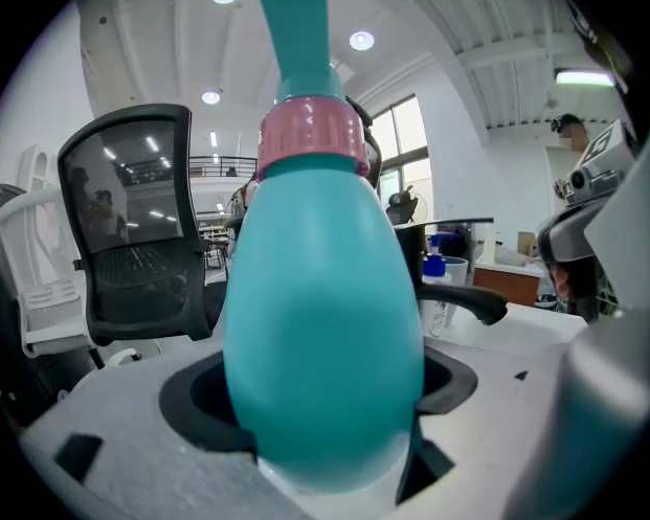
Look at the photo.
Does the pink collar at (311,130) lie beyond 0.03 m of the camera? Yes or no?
Yes.

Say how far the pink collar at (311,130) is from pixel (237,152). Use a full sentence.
The estimated distance from pixel (237,152) to the pink collar at (311,130) is 6.22 m.

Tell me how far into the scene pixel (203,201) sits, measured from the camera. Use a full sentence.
The distance from the camera to pixel (203,201) is 4.07 m.

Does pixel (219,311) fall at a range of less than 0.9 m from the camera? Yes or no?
Yes.

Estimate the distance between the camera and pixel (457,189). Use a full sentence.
Seen from the camera, pixel (457,189) lies at a depth of 2.43 m.

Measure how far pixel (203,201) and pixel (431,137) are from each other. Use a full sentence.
Pixel (203,201) and pixel (431,137) sit about 6.36 m from each other.

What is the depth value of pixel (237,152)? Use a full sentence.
The image puts pixel (237,152) at a depth of 4.27 m.

